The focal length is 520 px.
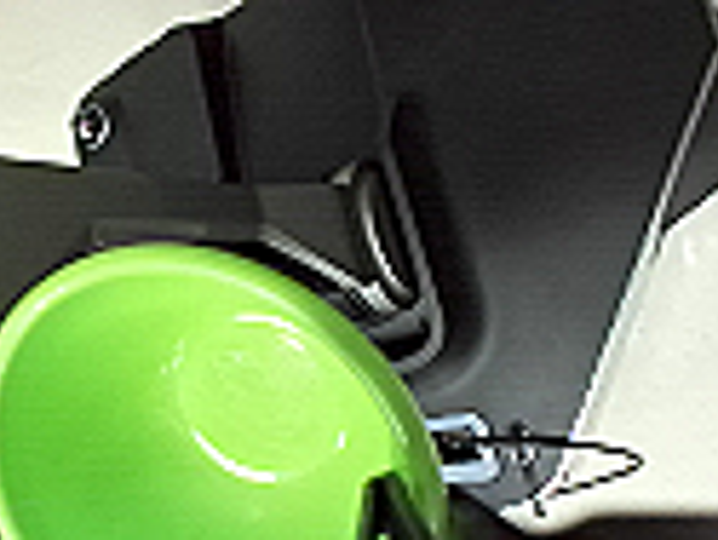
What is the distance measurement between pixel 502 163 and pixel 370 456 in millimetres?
301

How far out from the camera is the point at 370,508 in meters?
0.130

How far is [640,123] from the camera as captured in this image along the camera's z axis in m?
0.366

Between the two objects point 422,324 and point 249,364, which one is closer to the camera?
point 249,364

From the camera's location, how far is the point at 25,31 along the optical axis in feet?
3.484

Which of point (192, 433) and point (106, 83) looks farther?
point (106, 83)

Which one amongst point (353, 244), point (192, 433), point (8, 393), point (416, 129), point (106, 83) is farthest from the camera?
point (106, 83)

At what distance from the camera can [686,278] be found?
627 millimetres

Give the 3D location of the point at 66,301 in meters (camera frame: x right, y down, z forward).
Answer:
(-0.082, 0.009, 0.141)

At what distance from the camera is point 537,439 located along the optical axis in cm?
38.3

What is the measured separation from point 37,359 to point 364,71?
1.344ft

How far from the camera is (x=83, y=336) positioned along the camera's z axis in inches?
5.98

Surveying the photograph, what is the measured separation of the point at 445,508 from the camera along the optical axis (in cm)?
13.0

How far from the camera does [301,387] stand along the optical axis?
0.163 m

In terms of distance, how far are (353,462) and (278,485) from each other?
2.8 centimetres

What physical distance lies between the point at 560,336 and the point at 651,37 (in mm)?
214

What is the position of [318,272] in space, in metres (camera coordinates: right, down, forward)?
(-0.027, 0.002, 0.344)
